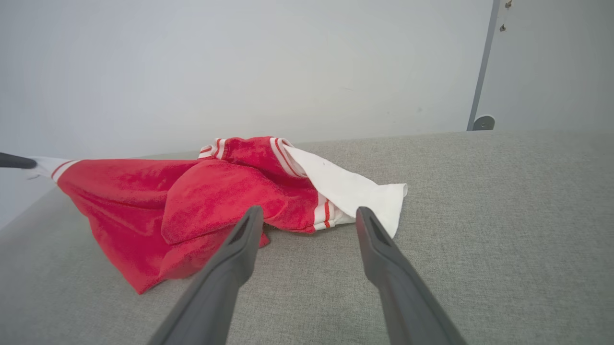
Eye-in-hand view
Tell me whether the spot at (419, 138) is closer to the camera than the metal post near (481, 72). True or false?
True
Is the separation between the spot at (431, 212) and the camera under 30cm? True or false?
True
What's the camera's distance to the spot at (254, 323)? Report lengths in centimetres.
Approx. 18.9cm
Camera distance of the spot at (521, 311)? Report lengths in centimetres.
Approx. 15.8cm
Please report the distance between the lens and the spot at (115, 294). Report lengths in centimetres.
Approx. 23.7cm
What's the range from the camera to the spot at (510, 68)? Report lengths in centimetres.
Approx. 48.2cm
